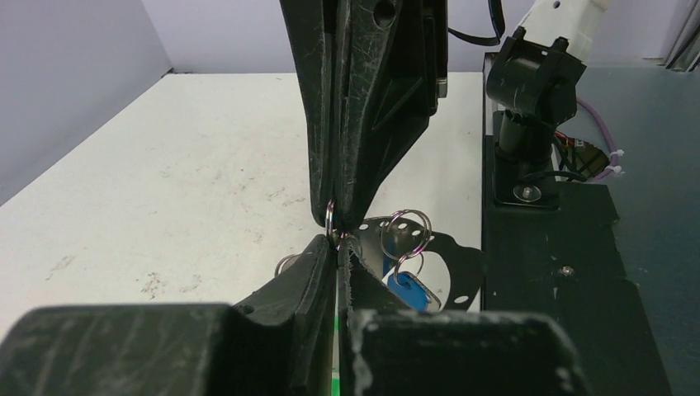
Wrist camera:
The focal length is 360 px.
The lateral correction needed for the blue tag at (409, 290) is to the right.
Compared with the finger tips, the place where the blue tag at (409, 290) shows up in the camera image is lower.
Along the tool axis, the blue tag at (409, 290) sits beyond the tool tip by 2.0 centimeters.
